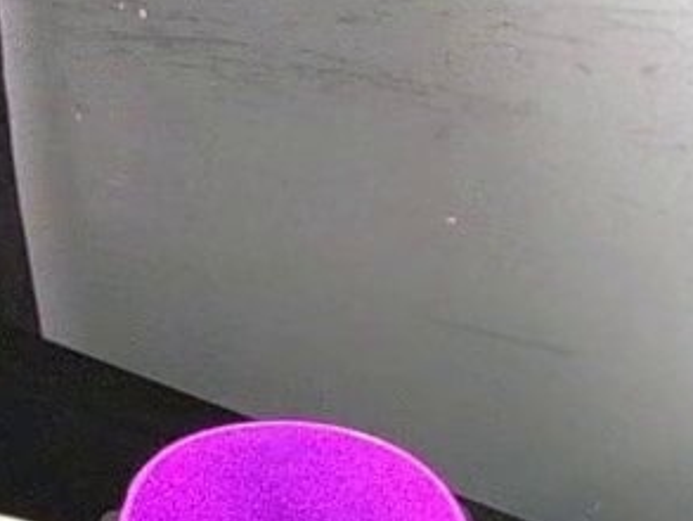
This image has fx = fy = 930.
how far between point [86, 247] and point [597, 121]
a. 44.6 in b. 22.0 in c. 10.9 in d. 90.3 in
b.

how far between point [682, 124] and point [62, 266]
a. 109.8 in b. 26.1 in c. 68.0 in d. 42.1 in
b.

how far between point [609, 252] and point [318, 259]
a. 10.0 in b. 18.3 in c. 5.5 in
a.

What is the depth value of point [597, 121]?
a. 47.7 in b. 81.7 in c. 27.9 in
c.

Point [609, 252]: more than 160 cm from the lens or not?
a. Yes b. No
b.

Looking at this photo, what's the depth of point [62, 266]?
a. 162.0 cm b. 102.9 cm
b.

